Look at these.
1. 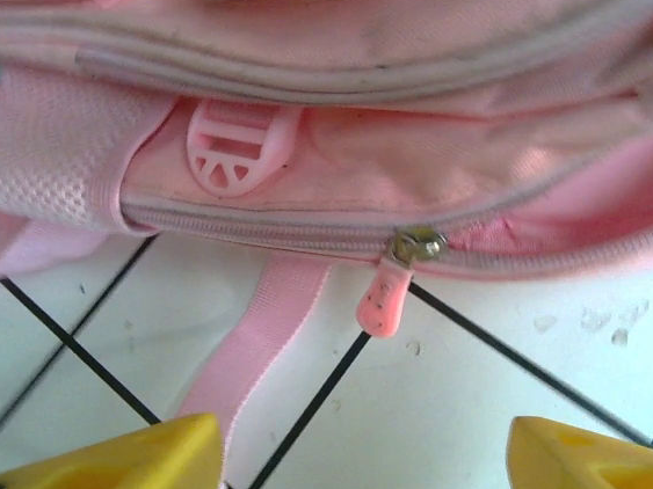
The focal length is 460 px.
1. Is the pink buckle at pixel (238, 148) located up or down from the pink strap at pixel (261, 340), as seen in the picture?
up
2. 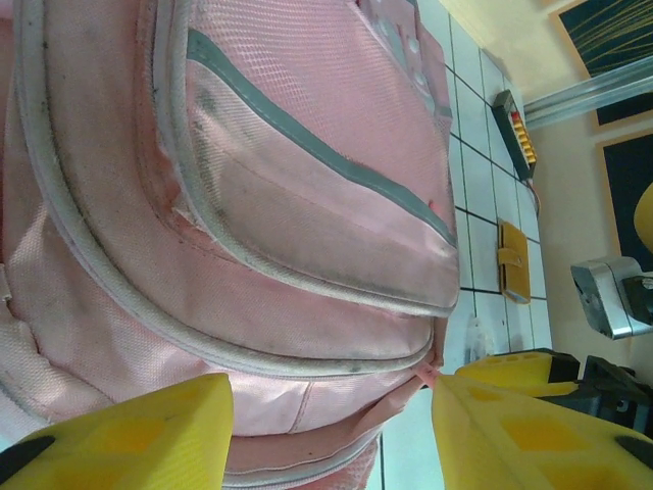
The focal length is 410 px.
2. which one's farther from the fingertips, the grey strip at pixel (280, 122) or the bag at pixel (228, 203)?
the grey strip
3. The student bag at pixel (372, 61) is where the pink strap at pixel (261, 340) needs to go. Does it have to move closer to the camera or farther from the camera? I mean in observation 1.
closer
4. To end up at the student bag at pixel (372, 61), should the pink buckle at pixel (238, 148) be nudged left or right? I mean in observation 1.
right
